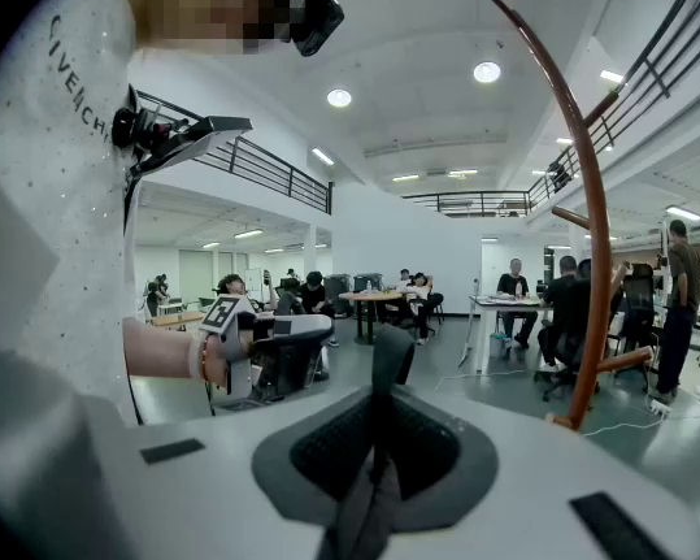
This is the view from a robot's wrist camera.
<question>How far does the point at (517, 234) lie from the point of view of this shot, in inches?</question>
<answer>201.6 in</answer>
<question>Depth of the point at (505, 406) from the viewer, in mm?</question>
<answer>1140 mm</answer>
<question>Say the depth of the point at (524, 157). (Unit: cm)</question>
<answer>427.1 cm</answer>
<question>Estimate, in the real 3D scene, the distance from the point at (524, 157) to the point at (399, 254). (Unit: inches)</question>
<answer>212.3 in</answer>
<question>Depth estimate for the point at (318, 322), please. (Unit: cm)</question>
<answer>28.1 cm</answer>
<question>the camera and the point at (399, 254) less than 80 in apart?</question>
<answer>Nope</answer>
